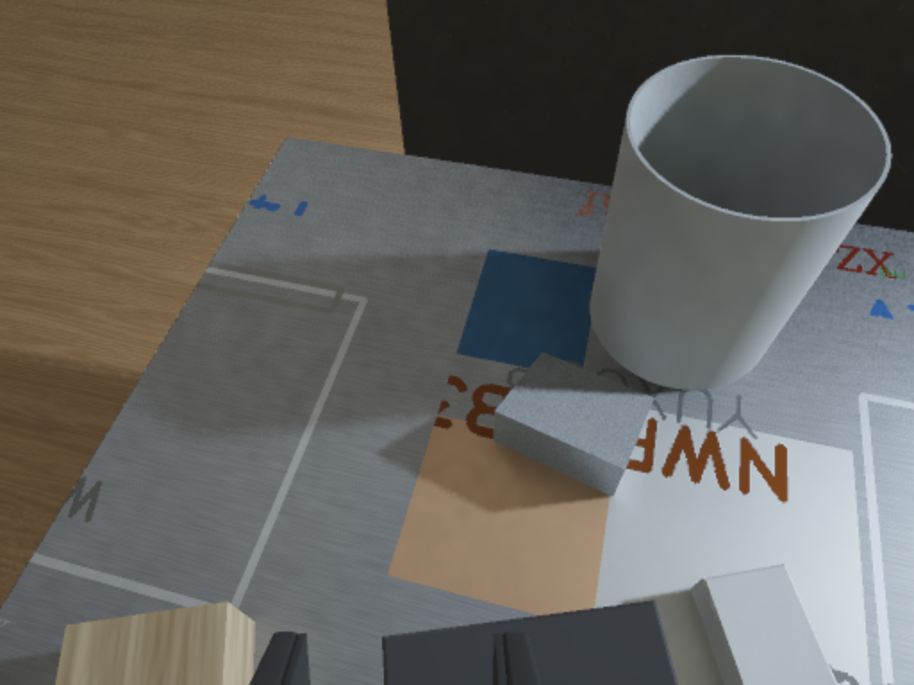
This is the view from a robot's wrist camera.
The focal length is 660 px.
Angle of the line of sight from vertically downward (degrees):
34
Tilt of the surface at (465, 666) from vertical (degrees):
90
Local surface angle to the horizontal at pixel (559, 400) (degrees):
28
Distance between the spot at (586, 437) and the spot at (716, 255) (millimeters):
86
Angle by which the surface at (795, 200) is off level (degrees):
89
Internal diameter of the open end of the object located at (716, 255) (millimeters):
87
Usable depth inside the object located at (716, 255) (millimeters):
107
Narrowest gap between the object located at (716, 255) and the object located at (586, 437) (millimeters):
7
